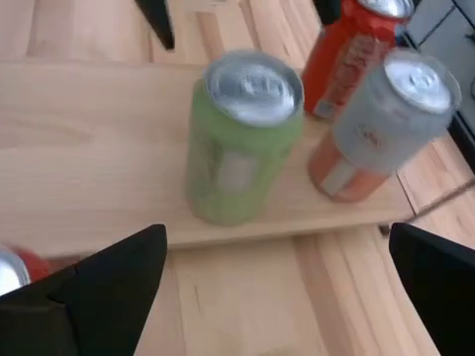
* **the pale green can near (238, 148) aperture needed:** 6 centimeters
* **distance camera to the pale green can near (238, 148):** 18 centimeters
